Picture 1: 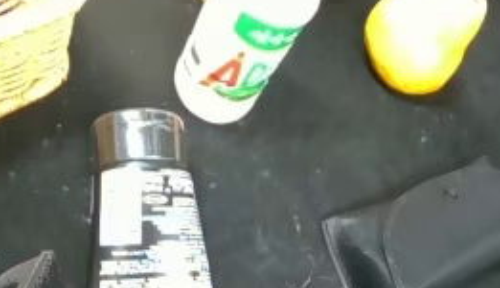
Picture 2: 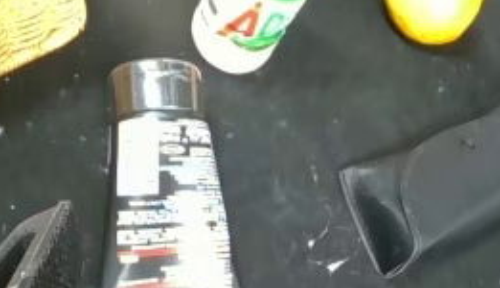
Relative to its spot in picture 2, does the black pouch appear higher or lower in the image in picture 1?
lower
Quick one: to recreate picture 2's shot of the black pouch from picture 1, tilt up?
no
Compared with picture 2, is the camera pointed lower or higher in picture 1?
higher
